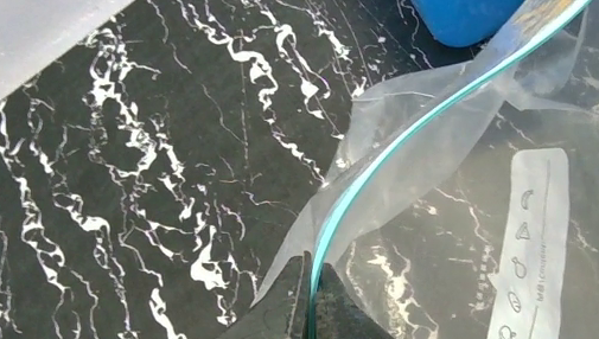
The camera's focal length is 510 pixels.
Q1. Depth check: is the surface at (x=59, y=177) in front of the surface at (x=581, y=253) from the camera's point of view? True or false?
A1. false

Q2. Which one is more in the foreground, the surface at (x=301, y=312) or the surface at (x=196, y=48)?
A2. the surface at (x=301, y=312)

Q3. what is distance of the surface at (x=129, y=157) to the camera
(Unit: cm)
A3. around 52 centimetres

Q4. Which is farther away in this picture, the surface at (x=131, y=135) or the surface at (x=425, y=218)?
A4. the surface at (x=131, y=135)

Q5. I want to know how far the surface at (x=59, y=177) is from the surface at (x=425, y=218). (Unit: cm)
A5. around 38 centimetres

